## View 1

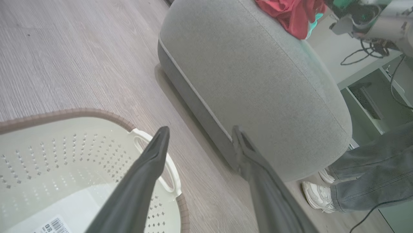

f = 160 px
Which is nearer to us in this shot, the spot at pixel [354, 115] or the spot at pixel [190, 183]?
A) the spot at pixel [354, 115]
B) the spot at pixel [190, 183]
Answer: B
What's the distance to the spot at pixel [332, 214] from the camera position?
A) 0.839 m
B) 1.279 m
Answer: A
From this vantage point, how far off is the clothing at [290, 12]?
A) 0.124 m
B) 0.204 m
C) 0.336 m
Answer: C
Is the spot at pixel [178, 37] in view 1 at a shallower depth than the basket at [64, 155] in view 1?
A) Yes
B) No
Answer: B
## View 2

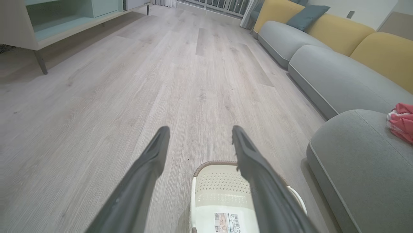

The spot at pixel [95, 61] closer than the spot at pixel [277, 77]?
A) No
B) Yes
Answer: B
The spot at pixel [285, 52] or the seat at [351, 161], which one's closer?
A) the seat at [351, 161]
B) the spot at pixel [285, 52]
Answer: A
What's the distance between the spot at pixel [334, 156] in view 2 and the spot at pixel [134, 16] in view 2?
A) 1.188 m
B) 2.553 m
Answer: B
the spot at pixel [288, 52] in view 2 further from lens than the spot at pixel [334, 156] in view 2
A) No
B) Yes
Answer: B
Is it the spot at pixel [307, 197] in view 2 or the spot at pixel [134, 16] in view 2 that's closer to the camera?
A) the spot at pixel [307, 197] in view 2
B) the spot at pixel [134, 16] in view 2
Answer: A
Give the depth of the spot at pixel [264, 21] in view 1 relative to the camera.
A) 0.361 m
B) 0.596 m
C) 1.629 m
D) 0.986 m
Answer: A
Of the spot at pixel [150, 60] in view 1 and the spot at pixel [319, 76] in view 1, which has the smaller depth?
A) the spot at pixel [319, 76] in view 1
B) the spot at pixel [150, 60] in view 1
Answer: A
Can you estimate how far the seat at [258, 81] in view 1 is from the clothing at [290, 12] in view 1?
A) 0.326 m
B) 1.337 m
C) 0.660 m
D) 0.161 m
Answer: D
